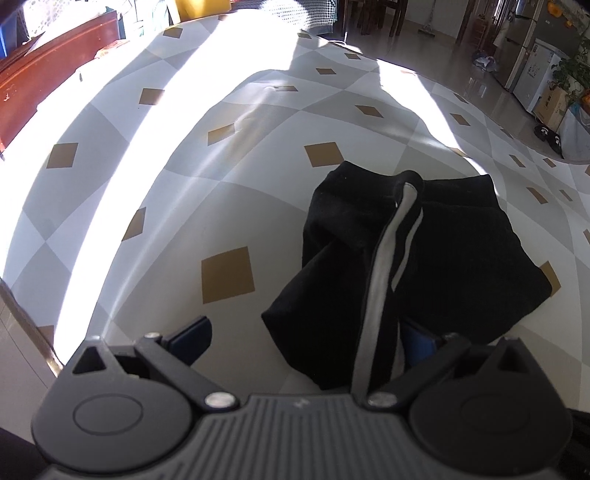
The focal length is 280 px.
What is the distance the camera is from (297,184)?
27.9 cm

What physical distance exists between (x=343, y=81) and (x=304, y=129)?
30.1 centimetres

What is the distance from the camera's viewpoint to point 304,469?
0.128ft

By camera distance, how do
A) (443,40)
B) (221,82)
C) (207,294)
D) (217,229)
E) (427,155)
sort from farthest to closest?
1. (443,40)
2. (221,82)
3. (427,155)
4. (217,229)
5. (207,294)

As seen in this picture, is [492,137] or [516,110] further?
[516,110]

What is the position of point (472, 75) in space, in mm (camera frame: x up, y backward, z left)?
(1865, -1996, -1794)

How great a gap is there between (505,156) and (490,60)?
3.15 meters

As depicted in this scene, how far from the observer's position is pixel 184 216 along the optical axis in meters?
0.27

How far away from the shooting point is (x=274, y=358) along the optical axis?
0.602ft

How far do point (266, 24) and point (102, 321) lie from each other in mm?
823

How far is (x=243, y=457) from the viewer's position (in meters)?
0.04

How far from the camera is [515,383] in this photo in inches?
2.08

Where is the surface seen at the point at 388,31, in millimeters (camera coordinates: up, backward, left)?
(2324, -2052, -909)

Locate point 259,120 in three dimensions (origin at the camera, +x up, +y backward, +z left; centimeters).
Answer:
(19.4, -36.3, 6.0)

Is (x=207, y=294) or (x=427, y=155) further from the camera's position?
(x=427, y=155)

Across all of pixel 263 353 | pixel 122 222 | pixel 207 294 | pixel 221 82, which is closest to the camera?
pixel 263 353

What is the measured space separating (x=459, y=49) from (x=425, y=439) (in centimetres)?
453.0

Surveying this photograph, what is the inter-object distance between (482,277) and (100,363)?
0.911 ft

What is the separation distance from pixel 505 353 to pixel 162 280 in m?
0.25

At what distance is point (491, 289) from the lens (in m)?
0.21

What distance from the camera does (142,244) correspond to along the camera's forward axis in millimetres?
261

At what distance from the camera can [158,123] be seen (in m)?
0.35

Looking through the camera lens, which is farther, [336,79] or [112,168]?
[336,79]
